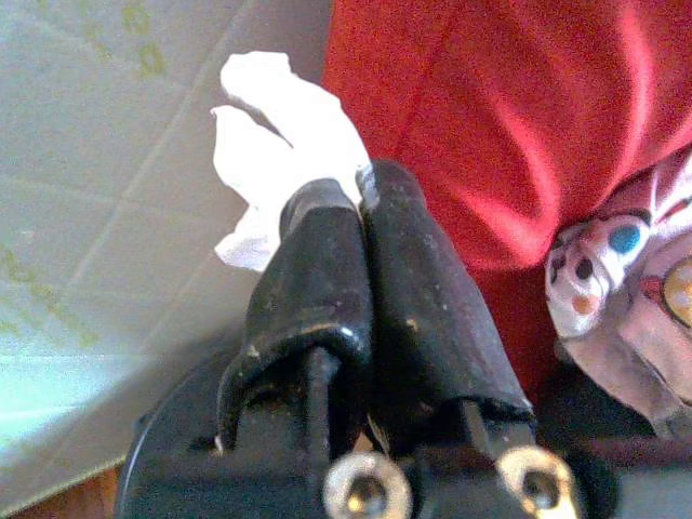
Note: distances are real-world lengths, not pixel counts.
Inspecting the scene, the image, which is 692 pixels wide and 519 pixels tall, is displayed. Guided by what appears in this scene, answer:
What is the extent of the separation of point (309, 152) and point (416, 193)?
0.03m

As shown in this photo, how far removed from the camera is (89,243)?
1.093ft

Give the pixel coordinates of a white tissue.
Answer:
[276,146]

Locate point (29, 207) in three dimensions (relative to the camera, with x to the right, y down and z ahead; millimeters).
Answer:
(-209, -33, 290)

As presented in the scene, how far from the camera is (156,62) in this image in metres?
0.26

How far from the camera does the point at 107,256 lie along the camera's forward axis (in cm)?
35.2

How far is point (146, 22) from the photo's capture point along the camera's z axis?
24.2cm

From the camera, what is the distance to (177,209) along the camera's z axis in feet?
1.14

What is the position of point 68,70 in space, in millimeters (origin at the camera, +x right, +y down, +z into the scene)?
(-154, -105, 243)

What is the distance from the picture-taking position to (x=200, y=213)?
1.188 feet

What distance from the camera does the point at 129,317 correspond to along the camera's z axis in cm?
42.0

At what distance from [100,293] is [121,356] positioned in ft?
0.37

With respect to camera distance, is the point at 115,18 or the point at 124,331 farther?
the point at 124,331

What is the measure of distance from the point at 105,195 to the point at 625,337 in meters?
0.46

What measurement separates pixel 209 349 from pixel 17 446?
240 millimetres

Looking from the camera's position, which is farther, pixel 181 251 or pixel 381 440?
pixel 181 251

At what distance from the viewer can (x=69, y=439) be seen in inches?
21.33

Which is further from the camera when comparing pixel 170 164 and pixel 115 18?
pixel 170 164
